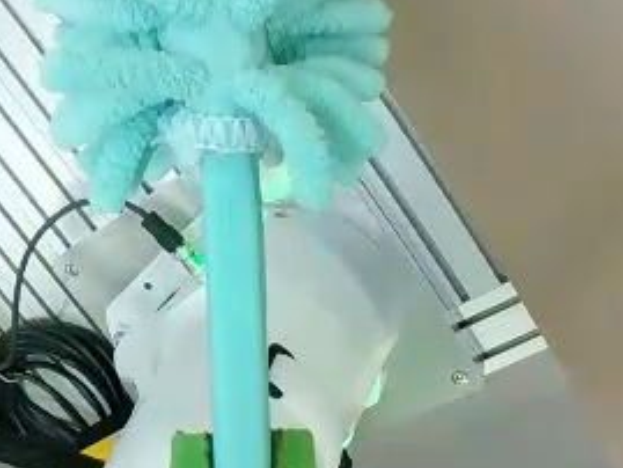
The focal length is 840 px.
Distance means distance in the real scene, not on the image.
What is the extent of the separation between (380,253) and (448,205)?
0.06 meters

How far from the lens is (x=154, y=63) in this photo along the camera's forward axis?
0.381 ft

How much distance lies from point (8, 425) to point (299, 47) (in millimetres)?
646

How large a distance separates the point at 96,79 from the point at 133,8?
12 mm

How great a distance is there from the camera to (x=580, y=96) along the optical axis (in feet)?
1.14

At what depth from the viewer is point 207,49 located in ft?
0.39

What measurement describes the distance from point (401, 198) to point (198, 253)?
0.14 m

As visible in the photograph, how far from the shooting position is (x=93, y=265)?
1.979 ft

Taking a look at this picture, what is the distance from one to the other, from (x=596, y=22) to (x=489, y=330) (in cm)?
28.0

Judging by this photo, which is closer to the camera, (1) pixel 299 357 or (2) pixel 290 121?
(2) pixel 290 121

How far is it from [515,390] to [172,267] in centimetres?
104.5

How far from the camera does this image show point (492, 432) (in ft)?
4.95

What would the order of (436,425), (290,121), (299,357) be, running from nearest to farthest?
(290,121)
(299,357)
(436,425)

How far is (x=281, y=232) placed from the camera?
0.52 meters

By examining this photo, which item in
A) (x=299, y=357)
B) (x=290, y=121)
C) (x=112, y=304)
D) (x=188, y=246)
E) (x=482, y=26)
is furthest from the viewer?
(x=112, y=304)

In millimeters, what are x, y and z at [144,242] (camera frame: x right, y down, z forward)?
(-116, 6, 575)

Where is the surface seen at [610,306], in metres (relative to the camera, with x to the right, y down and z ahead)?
(0.146, 0.035, 0.388)

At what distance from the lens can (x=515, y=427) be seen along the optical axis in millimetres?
1491

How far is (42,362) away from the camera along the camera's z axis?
0.65 m

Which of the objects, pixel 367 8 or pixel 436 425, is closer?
pixel 367 8

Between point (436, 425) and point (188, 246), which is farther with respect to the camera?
point (436, 425)

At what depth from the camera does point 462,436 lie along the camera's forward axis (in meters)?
1.53

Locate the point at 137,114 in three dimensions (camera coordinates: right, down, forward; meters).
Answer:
(-0.026, -0.018, 0.121)
